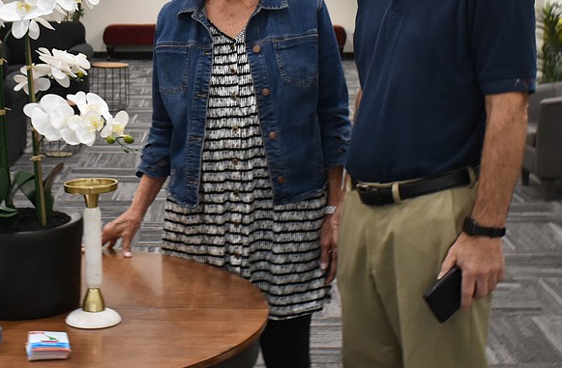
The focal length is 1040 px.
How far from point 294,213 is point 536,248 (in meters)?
3.50

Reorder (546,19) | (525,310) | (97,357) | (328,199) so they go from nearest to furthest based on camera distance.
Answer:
(97,357) → (328,199) → (525,310) → (546,19)

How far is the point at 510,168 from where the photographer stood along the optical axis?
6.72 ft

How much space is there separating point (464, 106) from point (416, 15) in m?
0.21

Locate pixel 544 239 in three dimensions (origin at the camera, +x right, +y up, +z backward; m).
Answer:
(1.45, -0.30, -5.87)

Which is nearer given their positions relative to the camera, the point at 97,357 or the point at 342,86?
the point at 97,357

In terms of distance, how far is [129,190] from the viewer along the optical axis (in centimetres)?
710

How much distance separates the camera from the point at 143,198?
2.55 meters

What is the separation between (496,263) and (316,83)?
23.8 inches

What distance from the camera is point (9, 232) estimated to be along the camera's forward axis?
188 centimetres

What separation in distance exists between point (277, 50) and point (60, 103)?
0.69m

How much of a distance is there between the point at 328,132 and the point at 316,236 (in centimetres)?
25

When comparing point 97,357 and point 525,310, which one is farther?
point 525,310

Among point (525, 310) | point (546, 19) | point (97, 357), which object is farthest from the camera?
point (546, 19)

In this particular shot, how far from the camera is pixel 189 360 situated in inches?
69.9

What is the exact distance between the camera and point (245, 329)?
6.31 feet

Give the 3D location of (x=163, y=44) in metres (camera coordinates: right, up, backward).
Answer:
(-0.27, 0.33, -2.42)

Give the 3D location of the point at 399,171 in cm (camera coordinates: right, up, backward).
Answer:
(25, 3, -219)

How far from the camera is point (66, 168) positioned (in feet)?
25.2

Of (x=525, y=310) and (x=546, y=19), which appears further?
(x=546, y=19)

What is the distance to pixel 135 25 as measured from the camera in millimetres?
16036

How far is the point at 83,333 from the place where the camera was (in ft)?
6.24

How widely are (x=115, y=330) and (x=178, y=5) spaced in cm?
87
